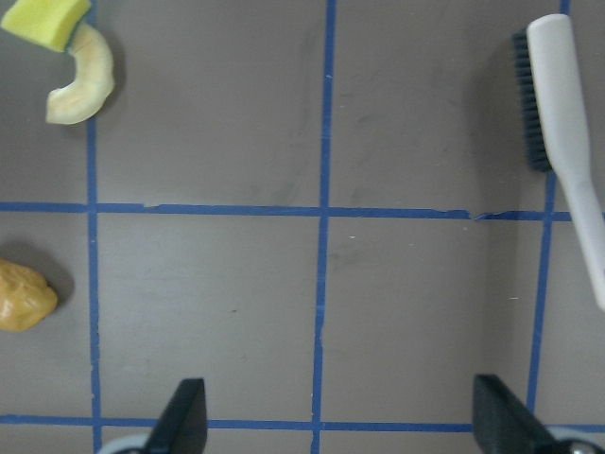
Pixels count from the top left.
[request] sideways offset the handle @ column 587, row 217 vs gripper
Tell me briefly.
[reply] About 241 mm to the right.
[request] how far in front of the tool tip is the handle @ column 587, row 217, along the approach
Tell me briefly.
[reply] 235 mm or so.
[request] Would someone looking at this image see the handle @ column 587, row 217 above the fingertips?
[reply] Yes.
